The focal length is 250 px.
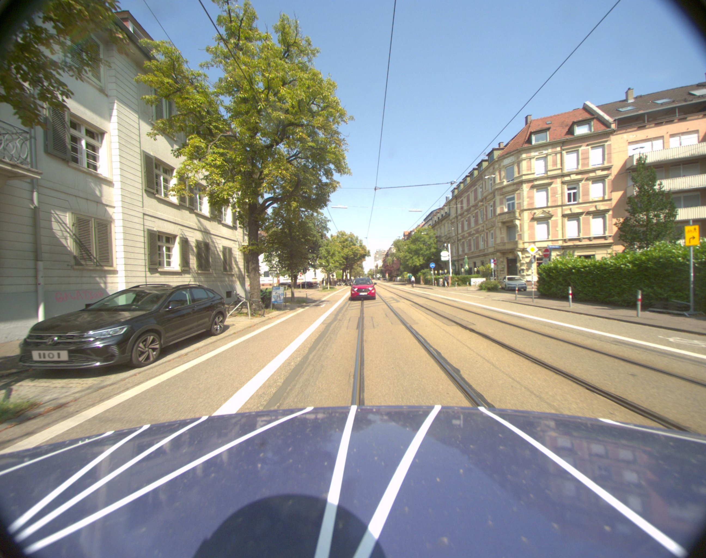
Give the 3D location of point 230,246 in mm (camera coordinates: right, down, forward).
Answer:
(-8546, -2466, 17155)

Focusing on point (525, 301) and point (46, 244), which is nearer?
point (46, 244)

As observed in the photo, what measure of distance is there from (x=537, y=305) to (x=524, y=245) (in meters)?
18.5

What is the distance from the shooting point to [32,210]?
697 centimetres

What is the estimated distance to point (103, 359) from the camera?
402 cm

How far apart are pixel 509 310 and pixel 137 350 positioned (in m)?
14.0

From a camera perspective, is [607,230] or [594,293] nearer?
[594,293]

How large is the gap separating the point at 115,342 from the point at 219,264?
12.4 meters

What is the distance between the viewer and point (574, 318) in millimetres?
9763

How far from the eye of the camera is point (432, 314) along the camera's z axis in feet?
37.4

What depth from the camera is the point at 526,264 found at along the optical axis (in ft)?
92.0

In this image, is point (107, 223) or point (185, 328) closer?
point (185, 328)

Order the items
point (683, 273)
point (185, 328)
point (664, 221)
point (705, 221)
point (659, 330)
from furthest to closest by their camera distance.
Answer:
point (705, 221), point (664, 221), point (683, 273), point (659, 330), point (185, 328)

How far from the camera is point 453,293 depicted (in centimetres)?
2496

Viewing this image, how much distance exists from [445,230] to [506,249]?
22698 millimetres

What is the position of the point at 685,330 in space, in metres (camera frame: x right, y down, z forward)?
(9.53, 1.40, 7.14)

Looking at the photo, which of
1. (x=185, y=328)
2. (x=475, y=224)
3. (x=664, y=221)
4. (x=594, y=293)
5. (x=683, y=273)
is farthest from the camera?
(x=475, y=224)

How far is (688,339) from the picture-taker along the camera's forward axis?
250 inches

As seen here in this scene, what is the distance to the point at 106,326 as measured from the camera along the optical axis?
446cm

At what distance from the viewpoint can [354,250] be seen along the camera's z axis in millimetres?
52400

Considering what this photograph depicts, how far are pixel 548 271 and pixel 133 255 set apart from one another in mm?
20704

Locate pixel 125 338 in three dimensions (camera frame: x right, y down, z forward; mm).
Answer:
(-3960, 987, 4298)

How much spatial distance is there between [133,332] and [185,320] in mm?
1380
